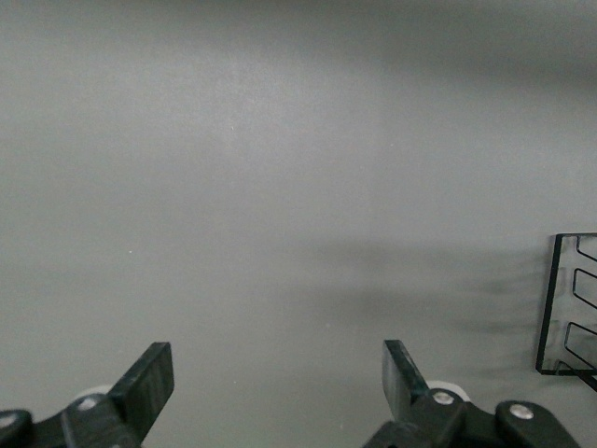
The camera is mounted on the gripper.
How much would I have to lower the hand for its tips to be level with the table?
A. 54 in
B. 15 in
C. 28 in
B
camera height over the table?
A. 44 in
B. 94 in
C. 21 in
C
